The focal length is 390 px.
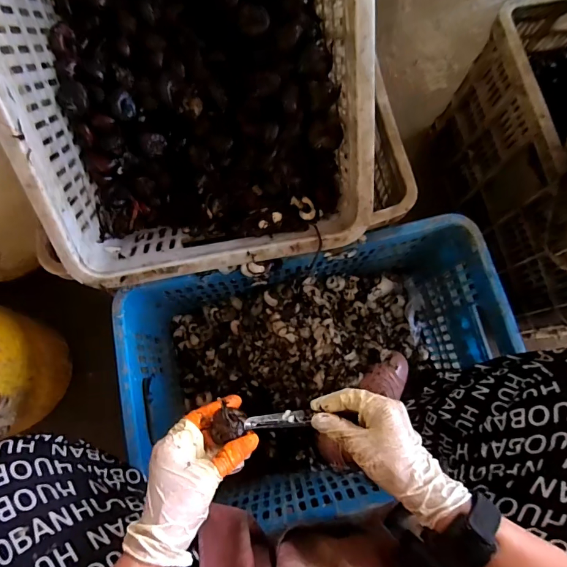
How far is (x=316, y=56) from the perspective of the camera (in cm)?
42.4

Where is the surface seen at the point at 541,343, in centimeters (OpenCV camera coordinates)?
(53.2, 12.3, 79.5)

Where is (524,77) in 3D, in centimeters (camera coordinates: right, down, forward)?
(36.2, -30.9, 57.9)

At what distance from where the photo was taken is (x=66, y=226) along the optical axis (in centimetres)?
41.7

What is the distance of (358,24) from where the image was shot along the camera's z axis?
14.08 inches

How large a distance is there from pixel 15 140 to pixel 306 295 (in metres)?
0.439

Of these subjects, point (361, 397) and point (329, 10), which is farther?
point (329, 10)

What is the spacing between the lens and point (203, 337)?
690 millimetres

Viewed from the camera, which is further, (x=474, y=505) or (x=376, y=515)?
(x=376, y=515)

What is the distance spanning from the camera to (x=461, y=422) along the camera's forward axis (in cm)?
43.9

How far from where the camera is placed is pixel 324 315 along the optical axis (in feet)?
2.141

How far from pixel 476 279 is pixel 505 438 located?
229 mm

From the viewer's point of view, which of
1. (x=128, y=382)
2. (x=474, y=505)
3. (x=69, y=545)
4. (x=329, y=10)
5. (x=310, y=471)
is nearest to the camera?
(x=474, y=505)

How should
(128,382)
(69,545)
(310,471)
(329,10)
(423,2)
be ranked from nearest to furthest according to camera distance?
(69,545) → (329,10) → (128,382) → (310,471) → (423,2)

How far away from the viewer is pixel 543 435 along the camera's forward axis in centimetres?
36.0

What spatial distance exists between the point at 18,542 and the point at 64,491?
0.050 m

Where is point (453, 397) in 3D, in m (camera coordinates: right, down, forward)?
(0.204, 0.136, 0.462)

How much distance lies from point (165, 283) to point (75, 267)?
0.373 ft

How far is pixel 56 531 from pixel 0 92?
0.409 metres

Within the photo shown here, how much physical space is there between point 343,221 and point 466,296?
241 millimetres

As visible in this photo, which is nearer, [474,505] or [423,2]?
[474,505]

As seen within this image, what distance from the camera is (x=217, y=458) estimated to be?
35.6 centimetres

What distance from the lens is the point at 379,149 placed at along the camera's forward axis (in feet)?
1.940
